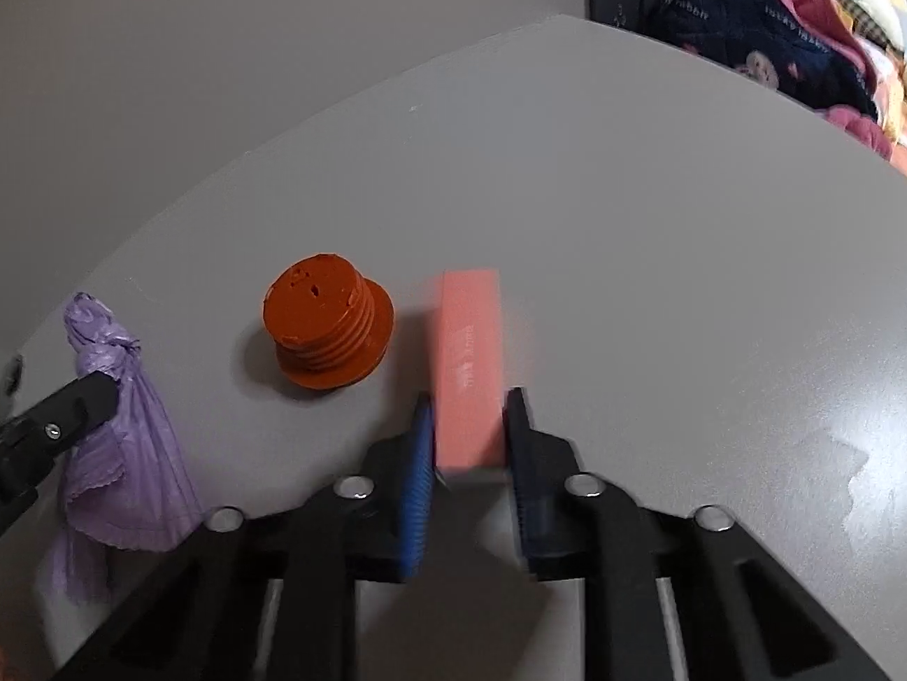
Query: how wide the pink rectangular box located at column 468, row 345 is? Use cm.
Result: 2.0 cm.
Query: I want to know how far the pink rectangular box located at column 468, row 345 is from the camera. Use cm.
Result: 12.1 cm.
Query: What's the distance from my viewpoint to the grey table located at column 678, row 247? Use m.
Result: 0.156 m.
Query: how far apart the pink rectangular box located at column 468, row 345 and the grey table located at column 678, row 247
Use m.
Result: 0.096 m.
